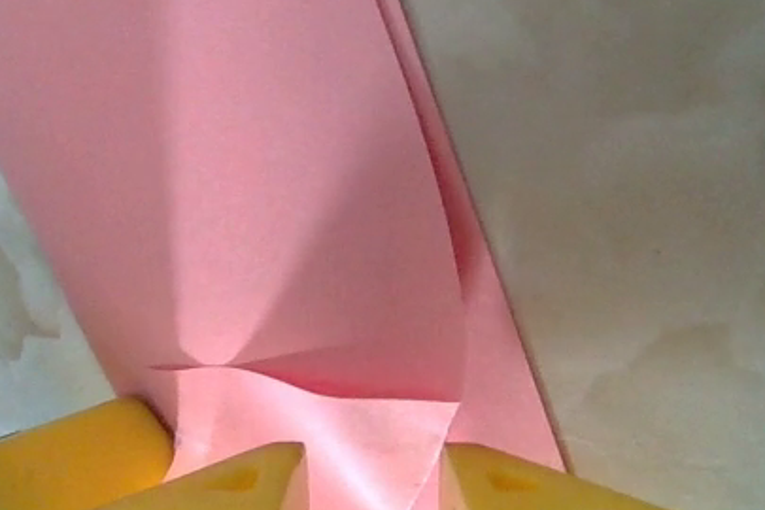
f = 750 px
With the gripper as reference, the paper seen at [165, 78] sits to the left.
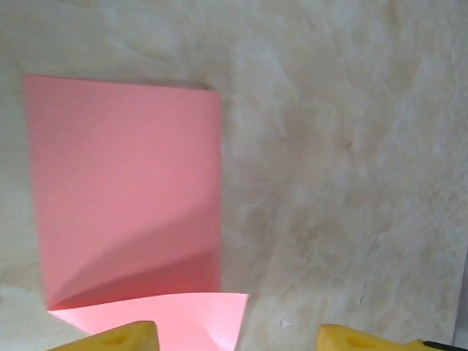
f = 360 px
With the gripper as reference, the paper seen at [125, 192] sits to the left.
